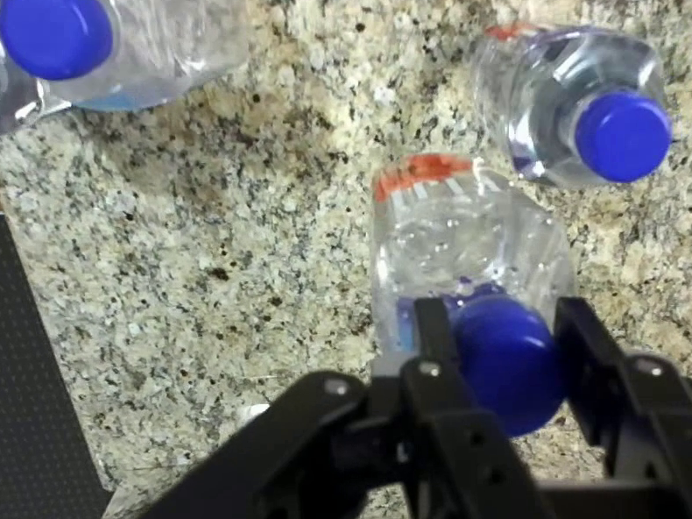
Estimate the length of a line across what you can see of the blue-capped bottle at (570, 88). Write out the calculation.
Actual span ≈ 6.2 cm
Edges: (565, 27), (579, 186)
Span in the image = √((579 − 565)² + (186 − 27)²) = 160 px
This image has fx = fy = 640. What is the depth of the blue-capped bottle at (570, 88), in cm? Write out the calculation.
Depth = focal length × actual span / span in the image = 640 × 6.2 / 160 = 24.8 cm
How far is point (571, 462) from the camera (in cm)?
46.4
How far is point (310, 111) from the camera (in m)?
0.392
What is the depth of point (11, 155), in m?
0.400
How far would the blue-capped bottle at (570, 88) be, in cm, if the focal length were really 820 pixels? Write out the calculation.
Depth = focal length × actual span / span in the image = 820 × 6.2 / 160 = 31.8 cm
